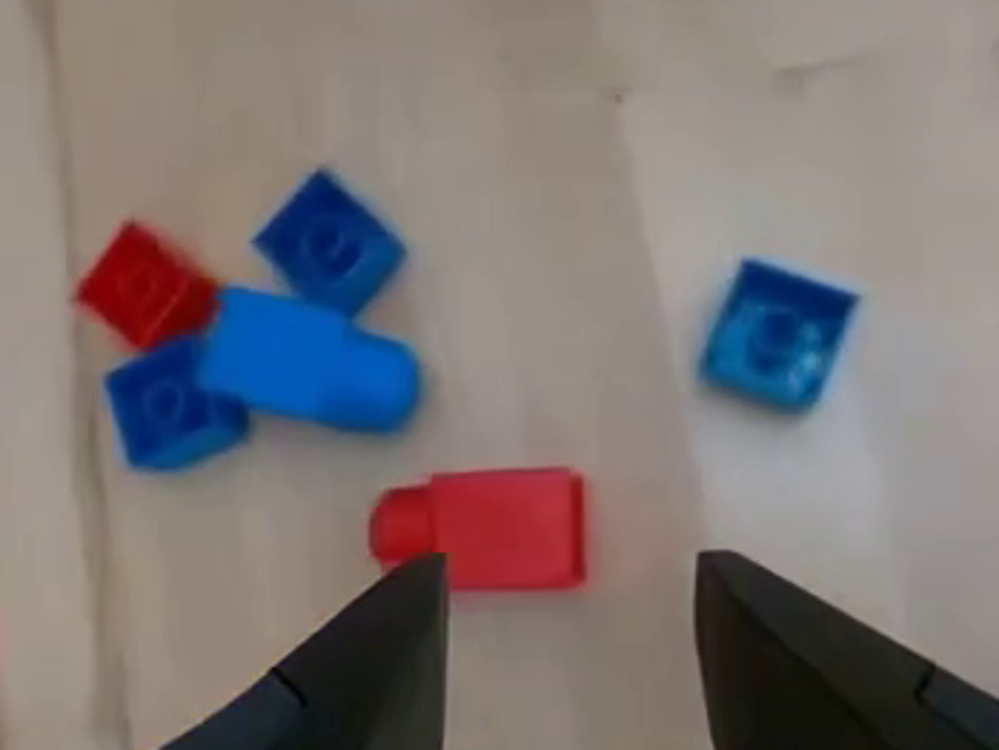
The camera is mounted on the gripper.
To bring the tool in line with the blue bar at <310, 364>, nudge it left.
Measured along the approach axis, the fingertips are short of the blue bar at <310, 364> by 15.4 cm.
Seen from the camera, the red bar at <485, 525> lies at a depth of 24.1 cm.
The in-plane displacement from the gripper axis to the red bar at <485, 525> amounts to 1.0 cm left and 5.2 cm down.
